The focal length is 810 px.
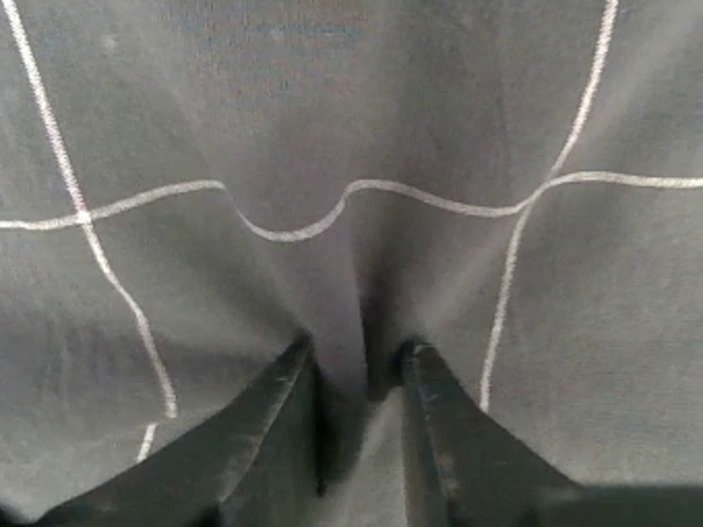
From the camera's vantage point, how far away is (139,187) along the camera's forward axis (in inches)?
5.18

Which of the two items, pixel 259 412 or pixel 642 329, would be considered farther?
pixel 642 329

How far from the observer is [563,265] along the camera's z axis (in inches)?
5.33

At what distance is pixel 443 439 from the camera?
9.5 cm

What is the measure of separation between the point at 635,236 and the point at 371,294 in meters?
0.046

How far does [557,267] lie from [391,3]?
0.052 m

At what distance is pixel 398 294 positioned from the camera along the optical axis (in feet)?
0.449

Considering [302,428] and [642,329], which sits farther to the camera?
[642,329]

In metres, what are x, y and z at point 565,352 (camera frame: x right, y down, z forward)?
(0.038, 0.016, 0.142)

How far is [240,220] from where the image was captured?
13.3cm

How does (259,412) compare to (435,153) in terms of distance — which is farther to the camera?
(435,153)

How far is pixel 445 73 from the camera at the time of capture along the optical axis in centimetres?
12.0

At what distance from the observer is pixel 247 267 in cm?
13.7

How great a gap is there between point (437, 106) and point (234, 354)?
56mm

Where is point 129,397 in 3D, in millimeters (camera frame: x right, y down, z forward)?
(-40, 24, 146)

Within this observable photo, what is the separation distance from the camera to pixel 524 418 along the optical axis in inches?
5.78

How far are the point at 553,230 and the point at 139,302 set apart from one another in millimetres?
71

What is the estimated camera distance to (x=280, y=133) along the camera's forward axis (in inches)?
4.91

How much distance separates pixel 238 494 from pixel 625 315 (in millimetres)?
86

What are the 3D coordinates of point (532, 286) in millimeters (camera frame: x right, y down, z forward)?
(31, 4, 137)

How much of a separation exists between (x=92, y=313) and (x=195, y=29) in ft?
0.172
